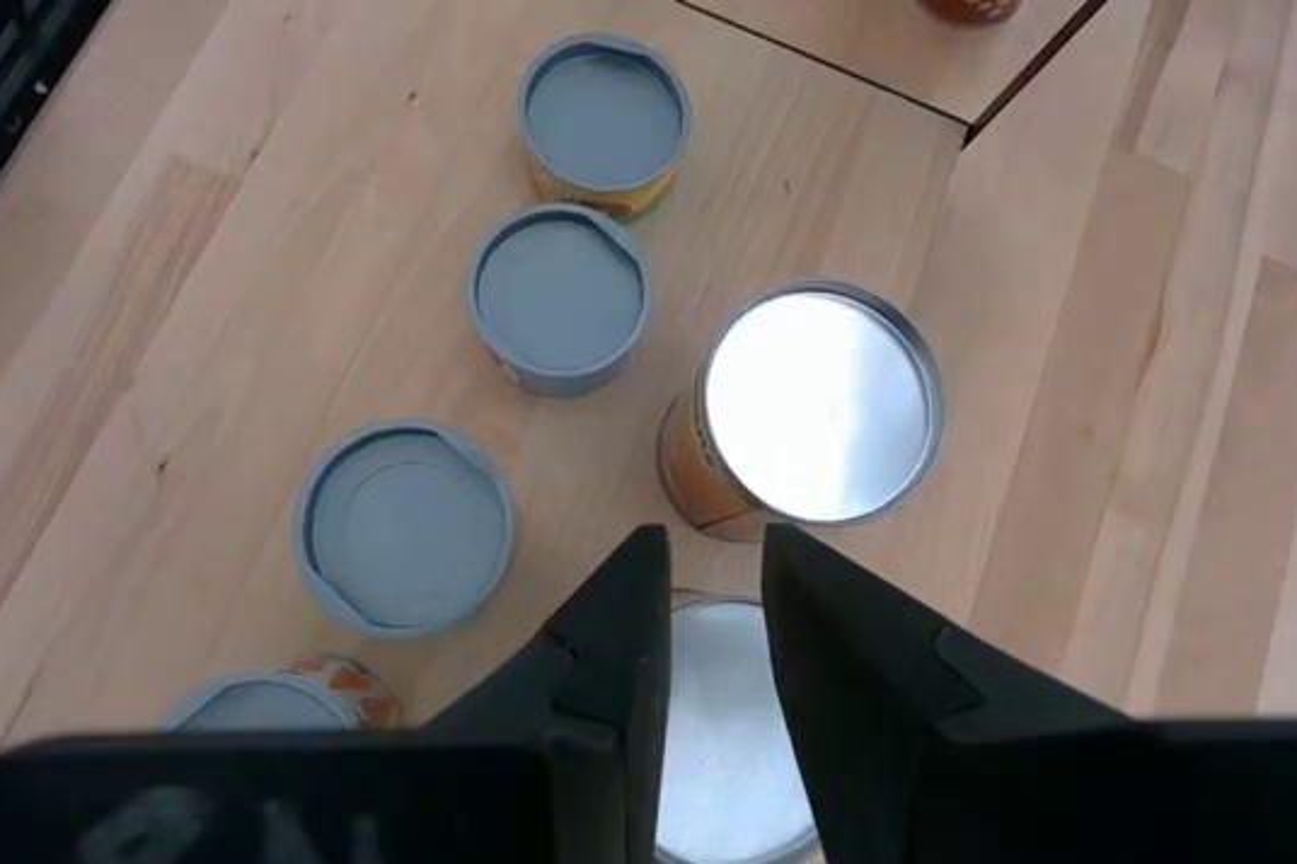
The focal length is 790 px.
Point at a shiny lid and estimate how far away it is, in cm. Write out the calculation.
Position in the image: (819, 405)
Endpoints: (698, 404), (942, 404)
Span in pixels = 942 − 698 = 244 px
Actual span ≈ 6.8 cm
Distance from the camera = focal length × actual span / span in pixels = 790 × 6.8 / 244 = 22.0 cm
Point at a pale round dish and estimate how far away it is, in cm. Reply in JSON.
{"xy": [722, 724], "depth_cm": 19.4}
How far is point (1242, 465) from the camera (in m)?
0.38
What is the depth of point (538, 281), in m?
0.28
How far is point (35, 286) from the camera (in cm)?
33.1
